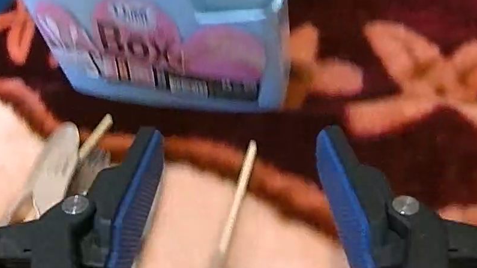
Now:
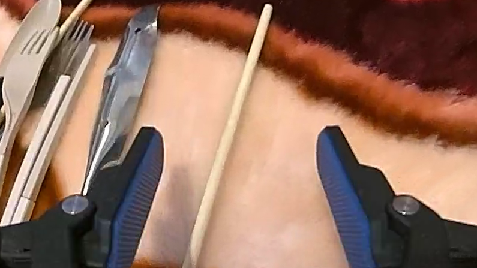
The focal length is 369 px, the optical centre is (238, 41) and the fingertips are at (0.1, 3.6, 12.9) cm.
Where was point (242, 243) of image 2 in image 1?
out of view
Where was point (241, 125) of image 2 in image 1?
[233, 236]
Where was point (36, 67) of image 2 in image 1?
[62, 187]
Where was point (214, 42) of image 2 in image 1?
[210, 172]
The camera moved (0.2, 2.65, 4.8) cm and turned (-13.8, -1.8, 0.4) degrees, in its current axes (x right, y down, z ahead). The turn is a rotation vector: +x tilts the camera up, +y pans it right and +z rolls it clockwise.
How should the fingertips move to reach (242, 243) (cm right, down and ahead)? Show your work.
Match in image 1: out of view, so can't triangulate
Estimated depth ≈ 11.7 cm
Right of the camera ≈ 0.1 cm
Down from the camera ≈ 7.2 cm
From the fingertips = (right, down, depth) - fingertips = (0.1, 7.2, 11.7) - (0.1, 3.6, 12.9) = (0.0, 3.6, -1.2) cm
Would closing now pinch that exact spot? no
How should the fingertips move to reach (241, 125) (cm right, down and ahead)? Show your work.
Match in image 1: (233, 236)
Lens distortion: too large to triangulate
Estimated depth ≈ 14.6 cm
Right of the camera = (x - centre x) * depth / focal length = (241 - 238) * 14.6 / 369 = 0.1 cm
Down from the camera = (y - centre y) * depth / focal length = (125 - 41) * 14.6 / 369 = 3.3 cm
From the fingertips = (right, down, depth) - fingertips = (0.1, 3.3, 14.6) - (0.1, 3.6, 12.9) = (0.0, -0.3, 1.7) cm
Would closing now pinch that exact spot? no
